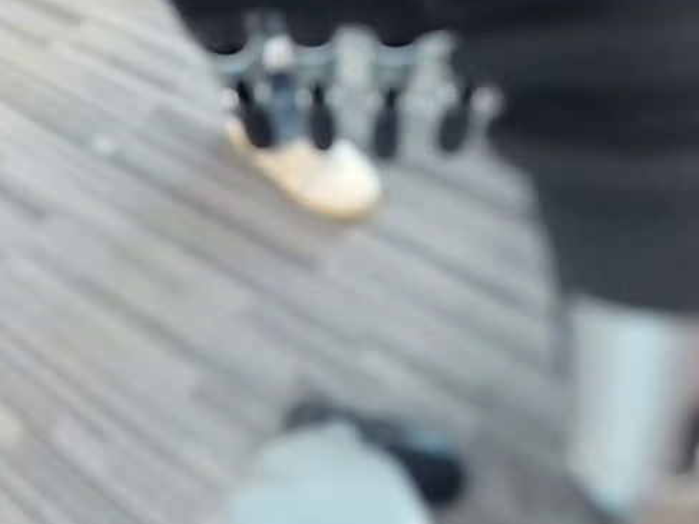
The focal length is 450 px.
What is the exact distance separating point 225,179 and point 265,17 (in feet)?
1.857

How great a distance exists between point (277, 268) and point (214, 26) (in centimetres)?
47.3

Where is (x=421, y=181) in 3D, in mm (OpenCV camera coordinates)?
(98, -108, 609)

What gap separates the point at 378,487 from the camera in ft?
0.826

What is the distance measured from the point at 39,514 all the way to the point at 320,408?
30.1 cm

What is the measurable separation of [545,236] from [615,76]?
0.153 ft

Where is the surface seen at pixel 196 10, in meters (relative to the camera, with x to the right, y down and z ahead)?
(-0.029, -0.048, 0.091)

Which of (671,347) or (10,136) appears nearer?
(671,347)

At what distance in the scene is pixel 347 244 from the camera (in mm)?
570

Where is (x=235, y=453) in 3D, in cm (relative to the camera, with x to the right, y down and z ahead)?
(-11.9, 20.1, 46.1)

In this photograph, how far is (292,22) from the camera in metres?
0.093

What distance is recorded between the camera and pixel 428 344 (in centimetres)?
49.9

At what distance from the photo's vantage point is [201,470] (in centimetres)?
45.7

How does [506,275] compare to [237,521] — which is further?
[506,275]

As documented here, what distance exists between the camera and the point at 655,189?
10.0 centimetres

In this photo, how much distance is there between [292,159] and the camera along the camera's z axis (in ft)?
2.032

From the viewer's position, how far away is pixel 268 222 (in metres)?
0.595

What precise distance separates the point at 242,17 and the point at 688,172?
0.319ft

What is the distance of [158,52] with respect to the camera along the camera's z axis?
76.9 centimetres

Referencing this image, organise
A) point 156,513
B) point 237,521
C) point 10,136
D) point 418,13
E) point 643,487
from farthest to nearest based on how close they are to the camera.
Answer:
point 10,136
point 156,513
point 237,521
point 643,487
point 418,13

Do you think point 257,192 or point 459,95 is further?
point 257,192

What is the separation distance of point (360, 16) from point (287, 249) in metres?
0.491

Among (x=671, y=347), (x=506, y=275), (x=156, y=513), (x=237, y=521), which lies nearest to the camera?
(x=671, y=347)
